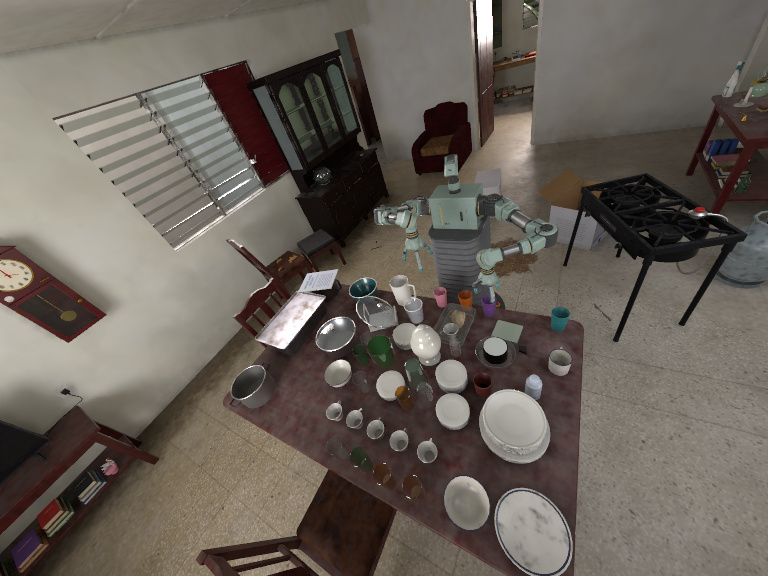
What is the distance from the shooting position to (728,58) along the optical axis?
10.897 ft

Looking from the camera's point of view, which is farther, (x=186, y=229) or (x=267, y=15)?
(x=186, y=229)

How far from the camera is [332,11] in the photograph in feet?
12.860

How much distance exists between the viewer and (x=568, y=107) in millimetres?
4264

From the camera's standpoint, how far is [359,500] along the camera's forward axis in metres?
1.349

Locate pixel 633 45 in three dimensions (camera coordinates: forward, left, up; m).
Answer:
(3.572, -3.170, 3.081)

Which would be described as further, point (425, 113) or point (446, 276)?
point (425, 113)

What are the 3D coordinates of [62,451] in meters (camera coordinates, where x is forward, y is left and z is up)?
(1.894, 2.166, -1.101)

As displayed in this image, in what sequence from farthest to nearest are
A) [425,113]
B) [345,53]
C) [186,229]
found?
[345,53], [186,229], [425,113]

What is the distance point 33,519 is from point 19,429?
0.926m

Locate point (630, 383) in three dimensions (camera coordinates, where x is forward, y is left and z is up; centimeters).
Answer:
(181.5, -159.2, -61.7)

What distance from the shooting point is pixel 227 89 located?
2945 millimetres

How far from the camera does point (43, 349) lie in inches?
80.28

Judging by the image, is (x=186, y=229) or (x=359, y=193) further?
(x=186, y=229)

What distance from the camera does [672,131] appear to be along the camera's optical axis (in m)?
3.897

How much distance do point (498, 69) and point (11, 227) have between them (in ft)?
26.169

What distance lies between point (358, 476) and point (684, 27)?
18.750ft

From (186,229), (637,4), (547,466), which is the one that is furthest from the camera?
(186,229)

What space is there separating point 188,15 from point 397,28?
3.433m

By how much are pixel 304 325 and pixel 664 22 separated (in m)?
5.364

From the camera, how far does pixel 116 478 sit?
213.1 centimetres

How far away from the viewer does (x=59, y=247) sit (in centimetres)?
204.2

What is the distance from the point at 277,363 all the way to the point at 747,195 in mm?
3965
